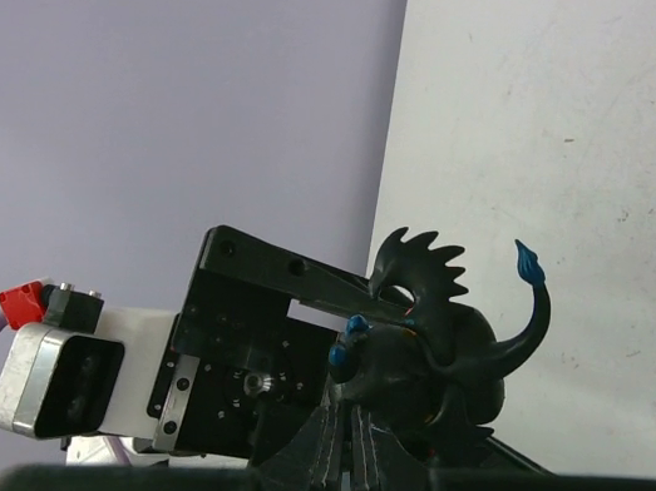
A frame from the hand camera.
In camera coordinates, pixel (x=154, y=330) has a depth of 22.9 cm.
As the crow flies, pixel (x=34, y=277) to pixel (x=358, y=224) is 53.6 cm.
The camera's distance to pixel (x=287, y=11) comes out to 81.7 cm.
A straight line from pixel (x=53, y=63) to pixel (x=473, y=330) would be 74.3 cm long.
